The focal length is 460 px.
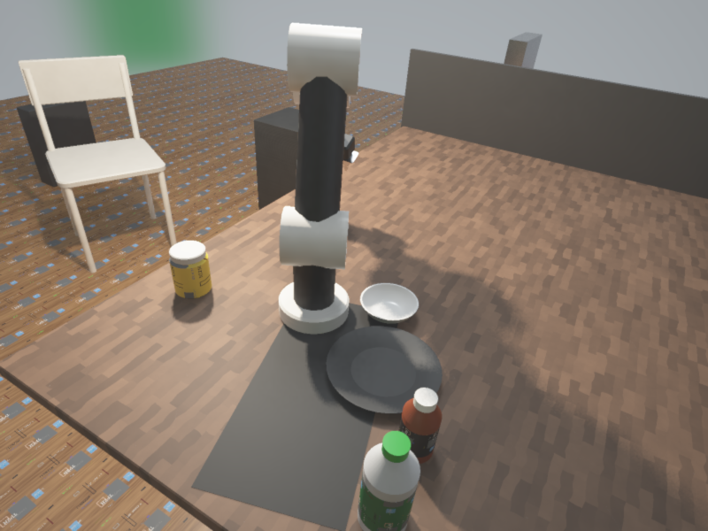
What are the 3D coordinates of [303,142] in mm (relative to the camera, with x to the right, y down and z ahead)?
(-81, -194, 736)

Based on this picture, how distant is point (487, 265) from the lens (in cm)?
105.8

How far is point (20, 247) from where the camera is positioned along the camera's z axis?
2.305m

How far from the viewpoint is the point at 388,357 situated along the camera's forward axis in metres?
0.796

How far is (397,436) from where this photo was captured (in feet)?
1.645

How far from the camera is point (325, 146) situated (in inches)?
28.70

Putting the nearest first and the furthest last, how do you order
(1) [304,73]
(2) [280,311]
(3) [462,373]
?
1. (1) [304,73]
2. (3) [462,373]
3. (2) [280,311]

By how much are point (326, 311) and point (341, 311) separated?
2.7 centimetres

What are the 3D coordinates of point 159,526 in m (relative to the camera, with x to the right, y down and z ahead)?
(-0.532, 0.714, 1.270)

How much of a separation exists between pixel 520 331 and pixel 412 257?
296mm

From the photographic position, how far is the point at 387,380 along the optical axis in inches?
29.59

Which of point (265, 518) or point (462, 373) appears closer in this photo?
point (265, 518)

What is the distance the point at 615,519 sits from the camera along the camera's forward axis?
1.947 ft

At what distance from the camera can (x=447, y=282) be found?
0.994 meters

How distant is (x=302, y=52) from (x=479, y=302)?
574 mm

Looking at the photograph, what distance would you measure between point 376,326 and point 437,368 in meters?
0.136

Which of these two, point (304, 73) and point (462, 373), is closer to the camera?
point (304, 73)

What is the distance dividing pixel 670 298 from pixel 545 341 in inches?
14.19

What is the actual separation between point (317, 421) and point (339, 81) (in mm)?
515

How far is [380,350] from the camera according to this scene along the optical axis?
0.807 meters

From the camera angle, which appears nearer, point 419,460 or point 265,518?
point 265,518

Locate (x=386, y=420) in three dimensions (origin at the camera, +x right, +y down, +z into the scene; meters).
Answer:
(0.048, 0.232, 0.694)

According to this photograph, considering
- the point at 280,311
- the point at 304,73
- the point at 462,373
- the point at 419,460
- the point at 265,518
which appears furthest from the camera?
the point at 280,311
